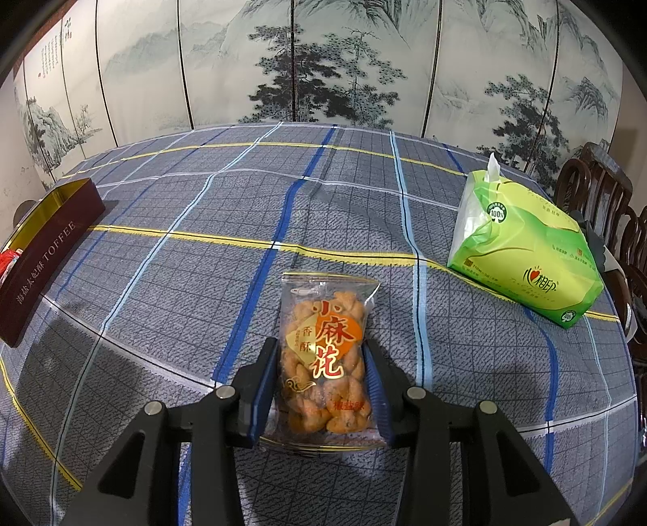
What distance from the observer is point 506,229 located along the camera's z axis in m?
0.13

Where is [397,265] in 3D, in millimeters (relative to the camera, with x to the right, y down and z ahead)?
(51, -9, 156)

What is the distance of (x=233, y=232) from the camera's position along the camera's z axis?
0.19 m

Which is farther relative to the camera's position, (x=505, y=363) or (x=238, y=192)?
(x=238, y=192)

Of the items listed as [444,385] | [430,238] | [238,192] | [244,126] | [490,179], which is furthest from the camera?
[244,126]

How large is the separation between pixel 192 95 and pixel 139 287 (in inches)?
41.01

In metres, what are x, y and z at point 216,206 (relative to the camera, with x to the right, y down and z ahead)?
(-0.097, -0.070, 0.214)

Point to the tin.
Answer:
[44,251]

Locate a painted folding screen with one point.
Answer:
(323, 60)

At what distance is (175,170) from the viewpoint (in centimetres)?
27.8

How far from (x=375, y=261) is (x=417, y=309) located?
0.04 meters

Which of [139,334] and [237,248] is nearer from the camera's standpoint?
[139,334]

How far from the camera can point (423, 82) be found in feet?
2.00

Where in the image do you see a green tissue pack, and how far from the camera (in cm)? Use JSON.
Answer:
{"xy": [525, 251], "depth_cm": 12.0}

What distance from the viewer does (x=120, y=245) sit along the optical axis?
181 mm

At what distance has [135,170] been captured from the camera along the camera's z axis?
0.31 meters

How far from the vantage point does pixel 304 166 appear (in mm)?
267

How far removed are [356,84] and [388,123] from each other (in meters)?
0.19

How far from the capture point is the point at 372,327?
134mm

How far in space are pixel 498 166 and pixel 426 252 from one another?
0.09 m
